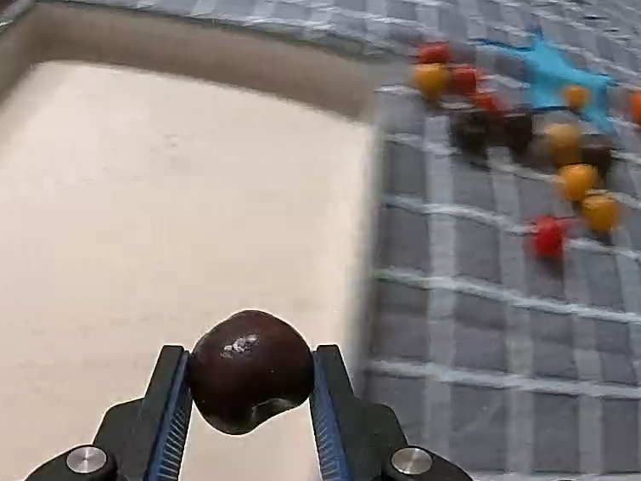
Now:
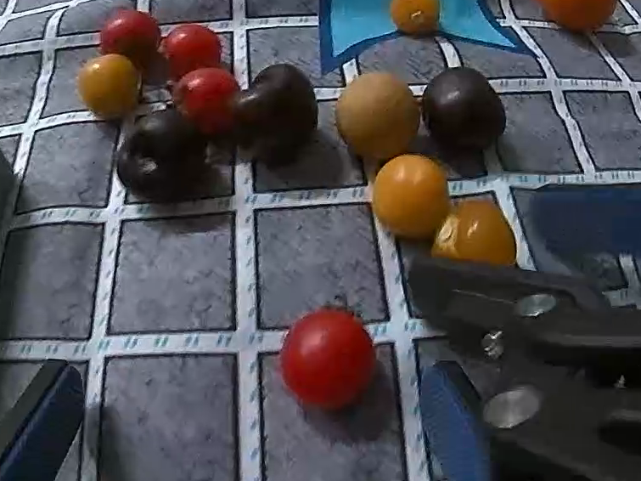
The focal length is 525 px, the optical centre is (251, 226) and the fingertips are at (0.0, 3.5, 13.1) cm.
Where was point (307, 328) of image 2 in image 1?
[544, 228]
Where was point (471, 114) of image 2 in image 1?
[600, 159]
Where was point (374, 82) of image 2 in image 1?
[567, 128]
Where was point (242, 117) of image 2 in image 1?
[506, 125]
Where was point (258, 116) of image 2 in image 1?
[513, 127]
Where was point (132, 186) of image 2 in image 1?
[459, 140]
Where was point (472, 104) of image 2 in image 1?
[601, 155]
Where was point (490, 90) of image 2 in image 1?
[608, 151]
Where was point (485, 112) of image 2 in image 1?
[604, 161]
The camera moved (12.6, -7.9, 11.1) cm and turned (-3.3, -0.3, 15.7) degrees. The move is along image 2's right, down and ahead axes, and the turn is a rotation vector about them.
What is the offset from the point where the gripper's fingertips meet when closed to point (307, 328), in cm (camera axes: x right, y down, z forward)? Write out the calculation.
Match in image 1: (544, 228)
Lens distortion: too large to triangulate
Estimated depth ≈ 11.4 cm
Right of the camera = (x - centre x) * depth / focal length = (307 - 251) * 11.4 / 525 = 1.2 cm
Down from the camera = (y - centre y) * depth / focal length = (328 - 226) * 11.4 / 525 = 2.2 cm
Offset = (right, down, depth) - fingertips = (1.2, 2.2, 11.4) - (0.0, 3.5, 13.1) = (1.2, -1.3, -1.7) cm
Would the fingertips close on that exact spot? maybe
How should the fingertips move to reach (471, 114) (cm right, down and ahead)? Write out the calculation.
Match in image 1: (600, 159)
Lens distortion: too large to triangulate
Estimated depth ≈ 14.4 cm
Right of the camera ≈ 6.6 cm
Down from the camera ≈ -3.4 cm
Offset = (right, down, depth) - fingertips = (6.6, -3.4, 14.4) - (0.0, 3.5, 13.1) = (6.6, -6.9, 1.3) cm
Would the fingertips close on that exact spot? no
